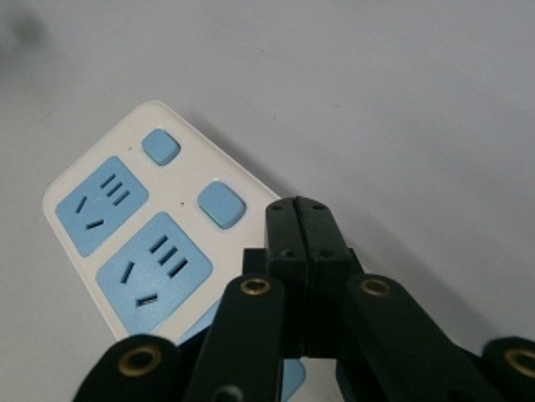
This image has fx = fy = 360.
(1) I want to know how far the blue button is from the camera. Measure in inches. No need to be exact. Number only.
Solution: 5
